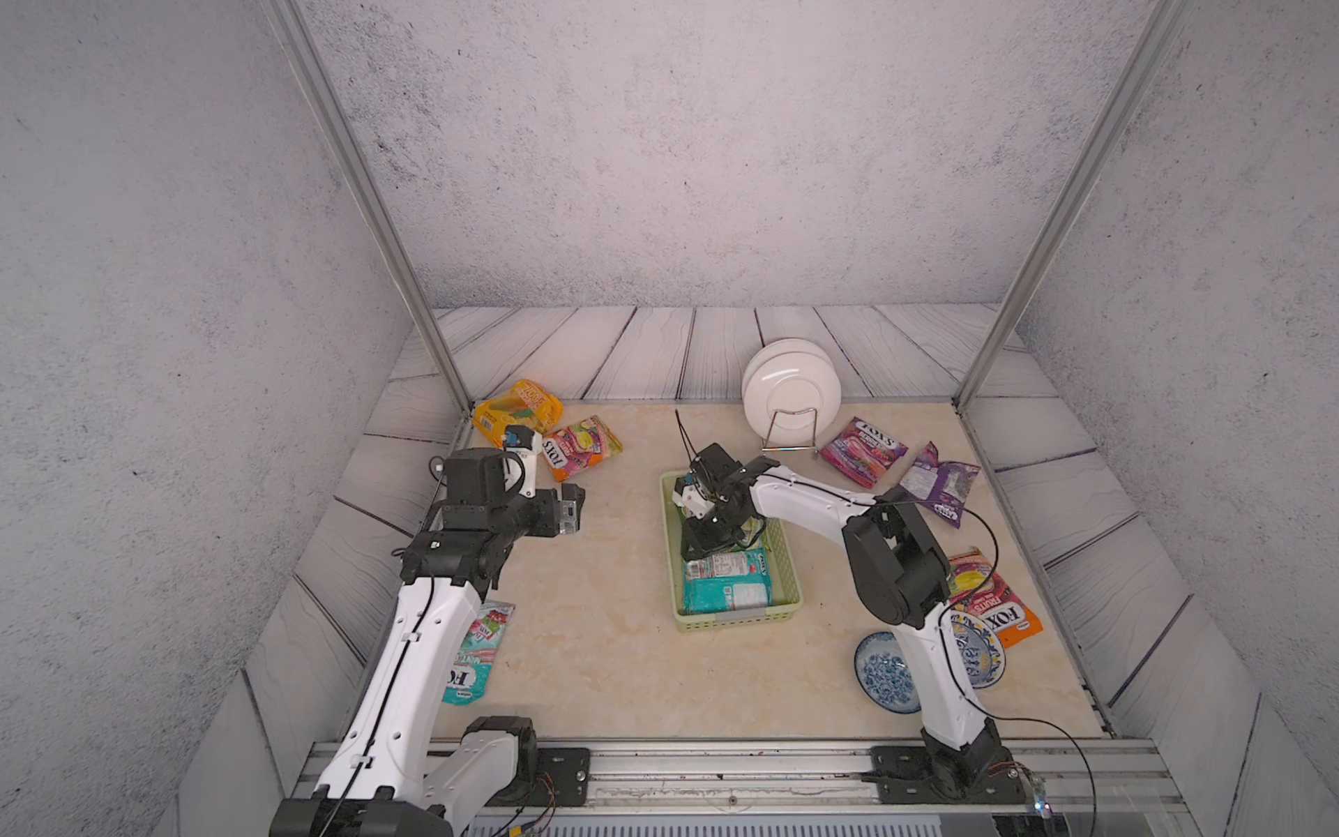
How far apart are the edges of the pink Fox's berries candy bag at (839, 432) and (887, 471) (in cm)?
12.6
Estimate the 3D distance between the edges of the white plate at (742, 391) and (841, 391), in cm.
19.9
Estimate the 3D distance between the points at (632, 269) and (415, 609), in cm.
73.9
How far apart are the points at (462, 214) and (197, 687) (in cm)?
77.6
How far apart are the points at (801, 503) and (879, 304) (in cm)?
59.7
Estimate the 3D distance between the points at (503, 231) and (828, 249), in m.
0.601
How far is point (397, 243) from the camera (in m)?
0.954
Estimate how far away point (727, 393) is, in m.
1.256
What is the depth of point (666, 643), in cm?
87.5
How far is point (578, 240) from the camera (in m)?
0.976
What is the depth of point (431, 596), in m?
0.486
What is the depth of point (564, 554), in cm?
96.7
